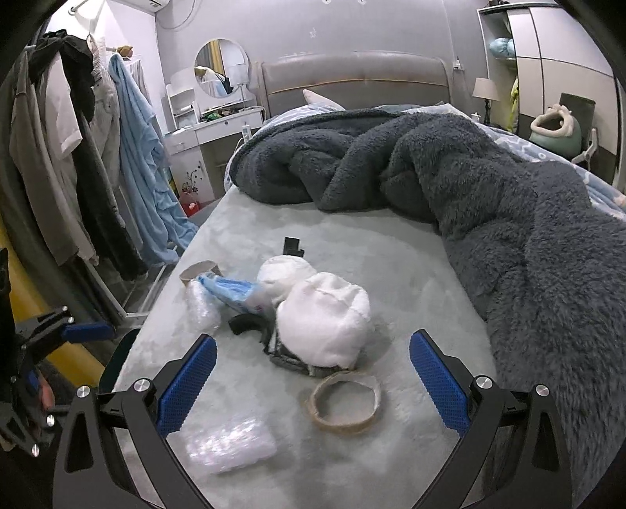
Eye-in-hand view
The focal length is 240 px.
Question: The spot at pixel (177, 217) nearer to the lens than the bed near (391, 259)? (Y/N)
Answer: N.

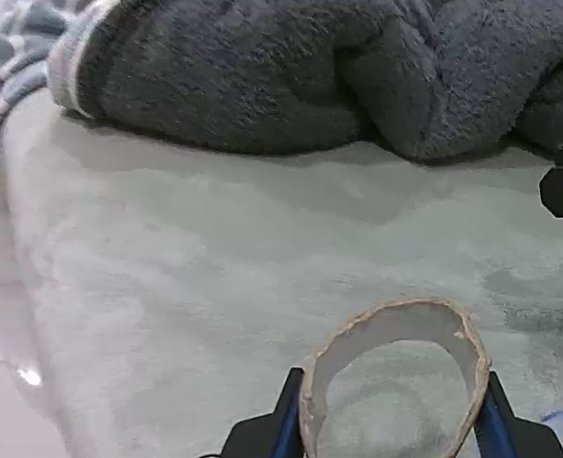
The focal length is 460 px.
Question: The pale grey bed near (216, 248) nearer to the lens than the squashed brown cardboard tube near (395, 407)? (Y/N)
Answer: N.

